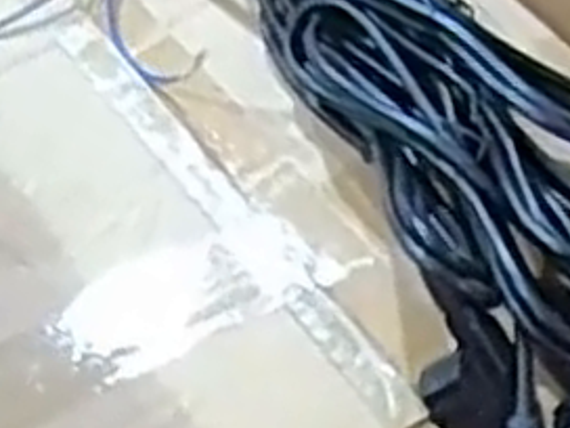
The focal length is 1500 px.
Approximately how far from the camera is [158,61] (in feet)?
2.41

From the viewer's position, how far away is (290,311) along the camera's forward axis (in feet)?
2.07

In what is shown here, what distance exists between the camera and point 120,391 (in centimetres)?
61.5

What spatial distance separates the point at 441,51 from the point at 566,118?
67mm

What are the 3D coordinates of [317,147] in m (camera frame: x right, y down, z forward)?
(0.015, -0.031, 0.693)

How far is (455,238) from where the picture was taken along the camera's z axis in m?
0.60

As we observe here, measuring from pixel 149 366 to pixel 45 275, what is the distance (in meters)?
0.07

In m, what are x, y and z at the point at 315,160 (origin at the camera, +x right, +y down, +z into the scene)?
(0.014, -0.025, 0.691)

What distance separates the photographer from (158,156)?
2.262ft

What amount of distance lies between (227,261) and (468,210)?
10.7 cm

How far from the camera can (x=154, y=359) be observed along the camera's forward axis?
62.4 centimetres

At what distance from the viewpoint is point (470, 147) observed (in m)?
0.64

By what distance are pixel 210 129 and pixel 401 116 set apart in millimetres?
100

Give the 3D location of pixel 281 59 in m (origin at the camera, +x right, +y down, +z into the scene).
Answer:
(-0.001, -0.072, 0.700)

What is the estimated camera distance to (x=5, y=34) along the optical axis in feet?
2.46

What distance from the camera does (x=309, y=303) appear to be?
63.2cm
